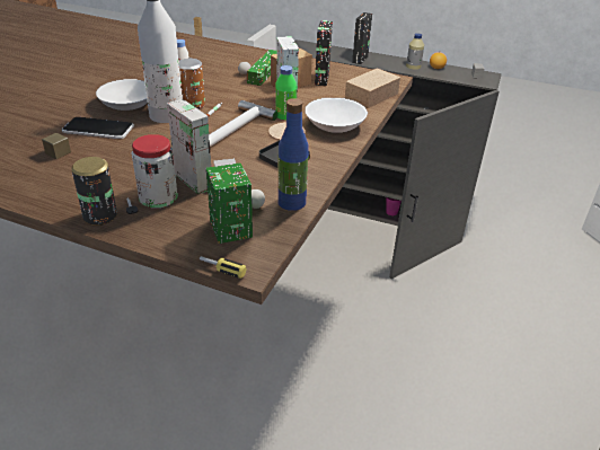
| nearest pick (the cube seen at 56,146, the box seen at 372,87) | The cube |
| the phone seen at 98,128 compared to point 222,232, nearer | Point 222,232 |
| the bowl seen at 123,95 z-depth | 162 centimetres |
